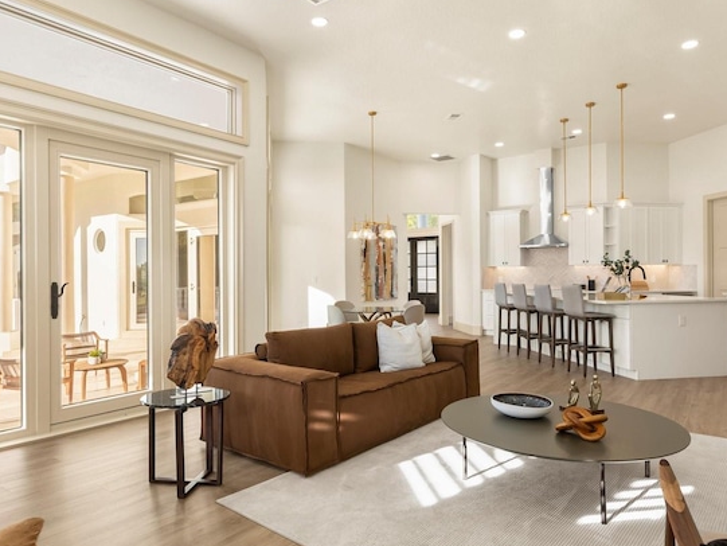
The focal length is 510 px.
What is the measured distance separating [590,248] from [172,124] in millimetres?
7401

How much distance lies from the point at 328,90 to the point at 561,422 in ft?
16.5

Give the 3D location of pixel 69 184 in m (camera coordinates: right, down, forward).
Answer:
(-2.38, -0.71, 4.06)

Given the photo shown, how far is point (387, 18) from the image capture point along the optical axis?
4.63 m

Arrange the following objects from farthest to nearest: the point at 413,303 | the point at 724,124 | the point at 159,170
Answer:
the point at 724,124, the point at 413,303, the point at 159,170

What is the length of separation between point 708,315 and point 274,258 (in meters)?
6.29

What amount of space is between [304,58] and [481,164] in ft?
18.0

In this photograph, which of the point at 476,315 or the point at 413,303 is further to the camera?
the point at 476,315

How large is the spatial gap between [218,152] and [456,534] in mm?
3904

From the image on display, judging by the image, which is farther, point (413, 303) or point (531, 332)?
point (531, 332)

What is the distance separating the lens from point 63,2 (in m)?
3.74

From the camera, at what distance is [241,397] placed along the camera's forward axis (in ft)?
11.0

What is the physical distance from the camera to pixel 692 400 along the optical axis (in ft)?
16.4

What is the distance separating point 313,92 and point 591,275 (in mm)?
6011

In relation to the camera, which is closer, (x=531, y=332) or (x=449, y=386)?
(x=449, y=386)

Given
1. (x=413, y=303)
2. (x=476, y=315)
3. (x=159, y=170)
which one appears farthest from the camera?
(x=476, y=315)

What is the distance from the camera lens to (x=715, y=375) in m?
6.08

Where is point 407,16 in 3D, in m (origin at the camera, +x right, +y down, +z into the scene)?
(0.40, -2.32, 4.60)

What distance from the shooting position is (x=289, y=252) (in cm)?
889

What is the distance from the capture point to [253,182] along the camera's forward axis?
204 inches

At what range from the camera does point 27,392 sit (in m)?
3.73

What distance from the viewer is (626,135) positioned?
850 centimetres

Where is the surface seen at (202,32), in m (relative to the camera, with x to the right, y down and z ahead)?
(-1.51, -2.25, 4.73)
